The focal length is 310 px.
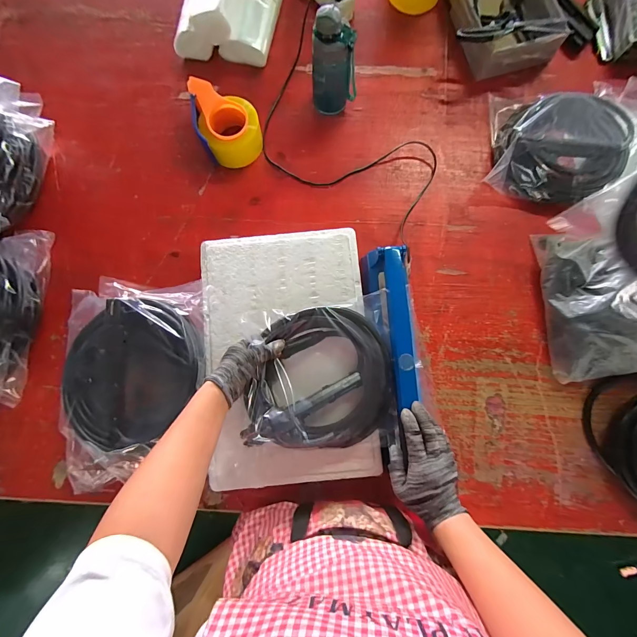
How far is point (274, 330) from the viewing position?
0.475 metres

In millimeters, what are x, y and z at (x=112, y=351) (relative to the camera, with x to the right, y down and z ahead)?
(-317, 51, 480)

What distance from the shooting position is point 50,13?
26.43 inches

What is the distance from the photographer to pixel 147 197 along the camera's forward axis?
2.070ft

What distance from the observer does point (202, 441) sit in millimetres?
365

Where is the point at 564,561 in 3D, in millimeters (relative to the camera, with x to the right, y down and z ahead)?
(908, 898, 1148)

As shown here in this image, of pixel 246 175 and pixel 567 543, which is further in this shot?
pixel 567 543

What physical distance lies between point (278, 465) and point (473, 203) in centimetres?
61.7

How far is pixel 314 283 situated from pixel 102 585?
1.435 ft

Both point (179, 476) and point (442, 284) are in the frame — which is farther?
point (442, 284)

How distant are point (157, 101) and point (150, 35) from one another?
15.7 centimetres

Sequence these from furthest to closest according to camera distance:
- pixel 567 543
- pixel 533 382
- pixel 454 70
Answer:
pixel 567 543 > pixel 454 70 > pixel 533 382

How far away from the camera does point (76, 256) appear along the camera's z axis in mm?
592

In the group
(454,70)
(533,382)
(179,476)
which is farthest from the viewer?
(454,70)

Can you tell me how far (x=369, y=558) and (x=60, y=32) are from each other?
111.5 cm

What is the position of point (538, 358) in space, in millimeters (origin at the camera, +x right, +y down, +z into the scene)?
(415, 75, 586)

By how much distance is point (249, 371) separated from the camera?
437 mm

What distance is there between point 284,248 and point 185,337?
0.224 meters

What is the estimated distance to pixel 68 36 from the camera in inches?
26.33

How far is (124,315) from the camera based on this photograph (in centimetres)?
49.1

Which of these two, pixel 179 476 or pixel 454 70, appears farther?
pixel 454 70

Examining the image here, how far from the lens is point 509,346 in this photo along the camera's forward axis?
592 mm

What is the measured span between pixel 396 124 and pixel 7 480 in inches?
40.30
